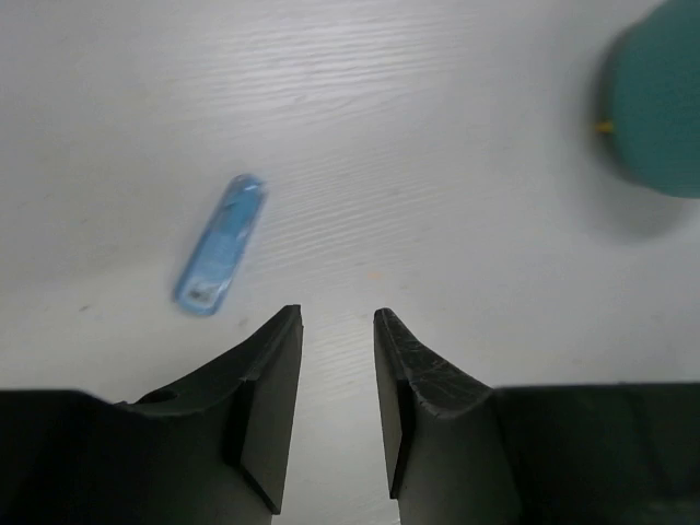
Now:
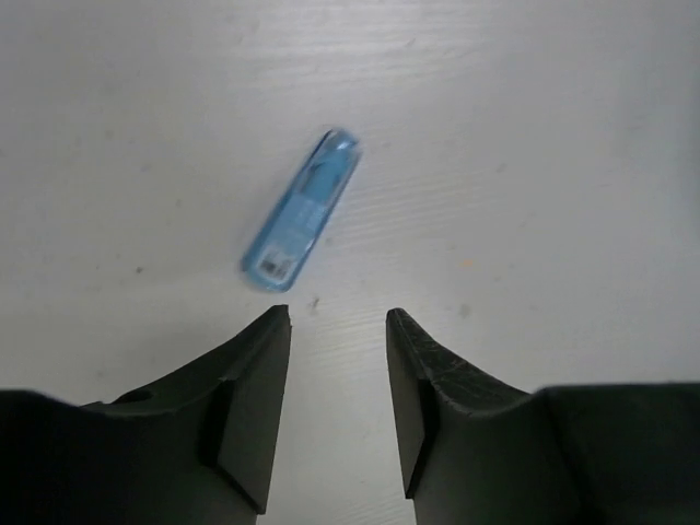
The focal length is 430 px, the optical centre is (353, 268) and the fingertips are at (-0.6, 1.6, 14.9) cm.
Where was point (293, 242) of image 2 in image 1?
[215, 272]
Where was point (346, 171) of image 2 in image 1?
[256, 208]
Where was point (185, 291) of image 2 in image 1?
[125, 323]
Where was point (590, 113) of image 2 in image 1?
[469, 141]
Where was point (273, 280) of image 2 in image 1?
[200, 306]
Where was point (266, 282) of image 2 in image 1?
[194, 309]
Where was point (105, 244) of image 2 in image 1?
[49, 288]
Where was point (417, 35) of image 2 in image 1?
[305, 91]
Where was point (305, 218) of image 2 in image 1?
[223, 250]
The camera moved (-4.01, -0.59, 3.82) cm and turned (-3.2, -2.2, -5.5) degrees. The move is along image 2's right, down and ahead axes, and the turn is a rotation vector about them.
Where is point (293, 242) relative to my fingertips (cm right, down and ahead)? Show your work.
In image 1: (215, 272)
Lens distortion: small
With the camera's turn undone = (215, 272) rotated by (3.2, 2.2, 5.5) degrees = (234, 236)
Disparity in x = 234 - 293 = -59 px
Pixels from centre = 234 - 353 = -119 px
Depth = (focal length * move right - pixels from centre * move ahead) / disparity = (430 * (-4.01) - (-119) * 3.82) / (-59) = (-1724.3 - (-454.58)) / (-59) = -1269.72 / (-59) = 21.5 cm
Right of the camera = (x - centre x) * depth / focal length = (293 - 353) * 21.5 / 430 = -3.0 cm
Down from the camera = (y - centre y) * depth / focal length = (242 - 268) * 21.5 / 430 = -1.3 cm
From the fingertips = (right, down, depth) - fingertips = (-3.0, -1.3, 21.5) - (-0.6, 1.6, 14.9) = (-2.4, -2.9, 6.6) cm
If I closed now, would that point be between the fingertips? no
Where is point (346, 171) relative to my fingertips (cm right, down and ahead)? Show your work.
In image 1: (256, 208)
Lens distortion: small
With the camera's turn undone = (256, 208) rotated by (3.2, 2.2, 5.5) degrees = (280, 176)
Disparity in x = 280 - 346 = -66 px
Pixels from centre = 280 - 353 = -73 px
Depth = (focal length * move right - pixels from centre * move ahead) / disparity = (430 * (-4.01) - (-73) * 3.82) / (-66) = (-1724.3 - (-278.86)) / (-66) = -1445.44 / (-66) = 21.9 cm
Right of the camera = (x - centre x) * depth / focal length = (346 - 353) * 21.9 / 430 = -0.4 cm
Down from the camera = (y - centre y) * depth / focal length = (171 - 268) * 21.9 / 430 = -4.9 cm
From the fingertips = (right, down, depth) - fingertips = (-0.4, -4.9, 21.9) - (-0.6, 1.6, 14.9) = (0.2, -6.5, 7.0) cm
If I closed now, would that point be between the fingertips? no
